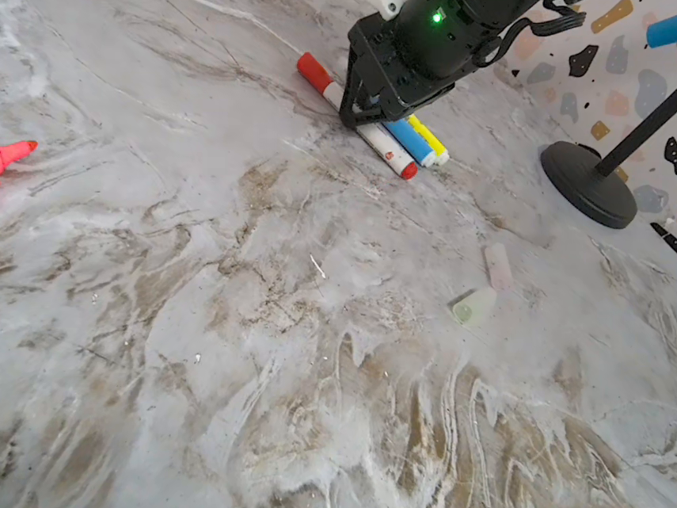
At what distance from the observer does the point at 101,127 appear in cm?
32.7

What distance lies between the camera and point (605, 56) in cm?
75.3

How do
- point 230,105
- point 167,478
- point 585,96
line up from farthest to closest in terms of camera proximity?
point 585,96, point 230,105, point 167,478

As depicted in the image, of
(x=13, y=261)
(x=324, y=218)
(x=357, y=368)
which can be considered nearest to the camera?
(x=13, y=261)

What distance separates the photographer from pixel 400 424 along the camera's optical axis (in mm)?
304

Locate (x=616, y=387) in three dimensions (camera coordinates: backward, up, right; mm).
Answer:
(-430, -94, 204)

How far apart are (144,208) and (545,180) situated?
446 mm

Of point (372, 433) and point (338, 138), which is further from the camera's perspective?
point (338, 138)

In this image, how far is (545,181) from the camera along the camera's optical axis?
0.602m

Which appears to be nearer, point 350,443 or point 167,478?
point 167,478

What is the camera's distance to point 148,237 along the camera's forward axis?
0.294 m

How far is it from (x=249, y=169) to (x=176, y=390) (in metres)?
0.173

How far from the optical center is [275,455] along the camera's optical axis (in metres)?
0.253

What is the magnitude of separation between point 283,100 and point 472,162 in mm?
205

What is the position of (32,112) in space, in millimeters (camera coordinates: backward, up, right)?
(-305, 80, -187)

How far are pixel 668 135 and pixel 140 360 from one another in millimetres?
699

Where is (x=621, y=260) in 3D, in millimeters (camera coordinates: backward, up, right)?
(-573, -7, 275)

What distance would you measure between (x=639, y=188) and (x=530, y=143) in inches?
7.42

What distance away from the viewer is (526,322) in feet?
1.396

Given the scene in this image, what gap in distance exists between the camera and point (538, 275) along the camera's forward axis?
1.559ft

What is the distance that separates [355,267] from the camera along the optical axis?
366 millimetres

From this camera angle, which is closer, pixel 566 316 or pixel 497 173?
pixel 566 316

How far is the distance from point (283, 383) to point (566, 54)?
0.687 metres
